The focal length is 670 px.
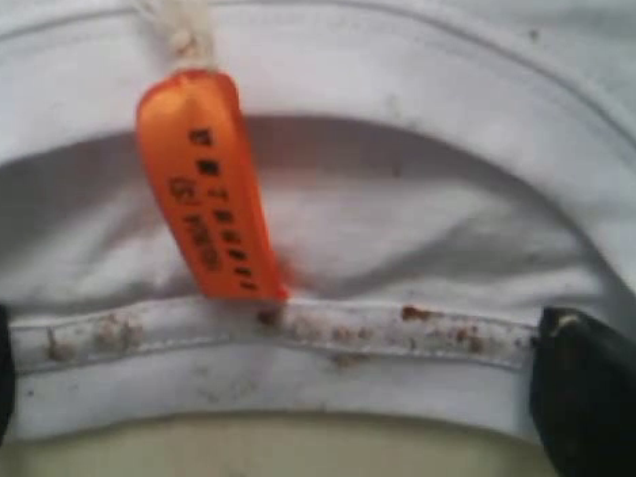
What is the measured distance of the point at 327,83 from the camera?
103 mm

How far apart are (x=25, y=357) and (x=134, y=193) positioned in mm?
37

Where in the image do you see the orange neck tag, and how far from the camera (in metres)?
[208,187], 0.094 metres

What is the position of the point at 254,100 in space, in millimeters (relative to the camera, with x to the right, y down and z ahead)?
(-10, -21, 102)

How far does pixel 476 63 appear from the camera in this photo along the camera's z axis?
0.11m

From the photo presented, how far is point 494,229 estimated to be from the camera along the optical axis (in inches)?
4.73

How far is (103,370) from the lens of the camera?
125 mm

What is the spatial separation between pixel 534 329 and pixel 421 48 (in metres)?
0.06

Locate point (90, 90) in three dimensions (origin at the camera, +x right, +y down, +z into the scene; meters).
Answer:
(-0.035, -0.022, 0.098)

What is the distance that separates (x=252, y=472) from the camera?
14.2 centimetres

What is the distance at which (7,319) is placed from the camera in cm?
11.6

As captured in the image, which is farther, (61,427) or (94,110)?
(61,427)

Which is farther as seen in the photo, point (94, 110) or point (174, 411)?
point (174, 411)

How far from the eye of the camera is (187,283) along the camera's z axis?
0.392 ft

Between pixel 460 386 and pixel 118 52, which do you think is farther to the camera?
pixel 460 386

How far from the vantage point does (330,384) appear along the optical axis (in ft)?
0.44

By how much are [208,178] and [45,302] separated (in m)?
0.04

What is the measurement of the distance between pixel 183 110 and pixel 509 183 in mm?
60
